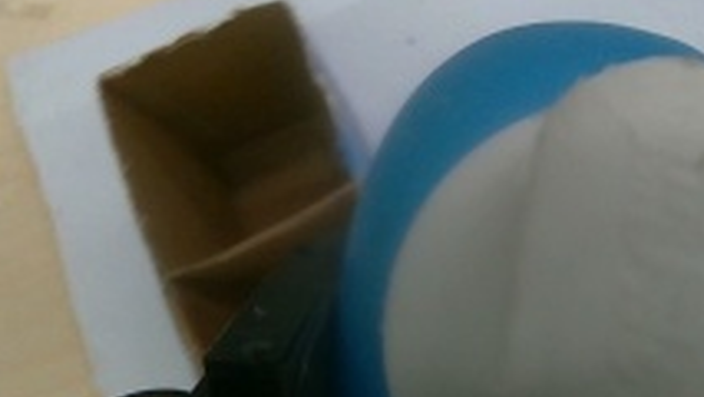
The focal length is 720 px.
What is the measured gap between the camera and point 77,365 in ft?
1.760

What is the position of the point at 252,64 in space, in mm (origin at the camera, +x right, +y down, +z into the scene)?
(-50, -70, 399)

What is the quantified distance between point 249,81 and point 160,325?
0.197m

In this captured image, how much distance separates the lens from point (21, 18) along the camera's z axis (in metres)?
0.582

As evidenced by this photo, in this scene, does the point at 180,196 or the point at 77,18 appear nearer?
the point at 180,196

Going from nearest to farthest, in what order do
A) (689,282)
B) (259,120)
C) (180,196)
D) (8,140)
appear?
(689,282) → (180,196) → (259,120) → (8,140)

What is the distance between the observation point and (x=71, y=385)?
1.758ft

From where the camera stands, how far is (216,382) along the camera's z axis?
7.3 centimetres

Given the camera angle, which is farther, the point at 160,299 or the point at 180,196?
the point at 160,299

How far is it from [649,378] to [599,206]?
0.015m

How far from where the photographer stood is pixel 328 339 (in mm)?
82

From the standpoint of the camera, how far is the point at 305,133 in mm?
503

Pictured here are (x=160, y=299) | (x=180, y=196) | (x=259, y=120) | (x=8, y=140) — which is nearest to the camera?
(x=180, y=196)

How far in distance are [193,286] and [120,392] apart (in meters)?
0.196

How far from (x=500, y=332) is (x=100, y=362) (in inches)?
20.05

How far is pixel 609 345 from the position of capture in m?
0.056

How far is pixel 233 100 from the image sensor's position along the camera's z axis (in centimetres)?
43.7

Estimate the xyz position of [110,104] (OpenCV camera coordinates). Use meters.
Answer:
(-0.110, -0.043, 0.365)

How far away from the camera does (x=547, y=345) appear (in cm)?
5.8

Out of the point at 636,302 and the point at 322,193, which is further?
the point at 322,193

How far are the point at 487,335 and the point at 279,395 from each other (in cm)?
2.3

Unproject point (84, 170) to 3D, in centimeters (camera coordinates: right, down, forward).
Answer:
(-18.3, -1.9, 54.7)

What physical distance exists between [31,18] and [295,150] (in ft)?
0.754
